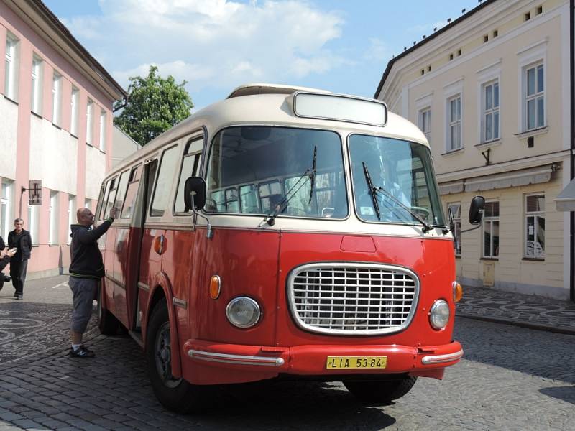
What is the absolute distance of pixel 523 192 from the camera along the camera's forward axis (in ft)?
72.8

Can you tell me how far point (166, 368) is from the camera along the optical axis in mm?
6363

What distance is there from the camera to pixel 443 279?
240 inches

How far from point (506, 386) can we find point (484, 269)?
1702 cm

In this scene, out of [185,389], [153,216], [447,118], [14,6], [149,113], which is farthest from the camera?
[149,113]

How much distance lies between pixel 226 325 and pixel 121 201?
495 cm

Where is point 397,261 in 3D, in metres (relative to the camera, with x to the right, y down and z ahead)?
(0.87, 0.37, 5.83)

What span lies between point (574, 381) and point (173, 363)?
4.87m

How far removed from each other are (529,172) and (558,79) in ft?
9.07

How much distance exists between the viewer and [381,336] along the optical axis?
5730 mm

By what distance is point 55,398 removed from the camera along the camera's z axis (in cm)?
671

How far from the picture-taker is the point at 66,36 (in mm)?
25641

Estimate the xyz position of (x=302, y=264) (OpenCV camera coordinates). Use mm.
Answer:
(112, 373, 5605)

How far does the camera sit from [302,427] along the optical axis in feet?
19.3

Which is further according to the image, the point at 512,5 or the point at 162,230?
the point at 512,5

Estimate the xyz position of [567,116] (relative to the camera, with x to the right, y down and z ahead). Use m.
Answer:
(7.57, -2.69, 20.00)

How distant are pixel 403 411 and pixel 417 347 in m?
1.02

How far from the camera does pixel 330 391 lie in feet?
24.0

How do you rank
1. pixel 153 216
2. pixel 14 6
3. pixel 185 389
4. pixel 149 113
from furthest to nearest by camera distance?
pixel 149 113 > pixel 14 6 > pixel 153 216 > pixel 185 389

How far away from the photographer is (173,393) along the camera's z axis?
241 inches

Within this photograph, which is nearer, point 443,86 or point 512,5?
point 512,5

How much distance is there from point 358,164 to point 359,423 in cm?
214

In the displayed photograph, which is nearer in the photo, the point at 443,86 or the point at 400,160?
the point at 400,160
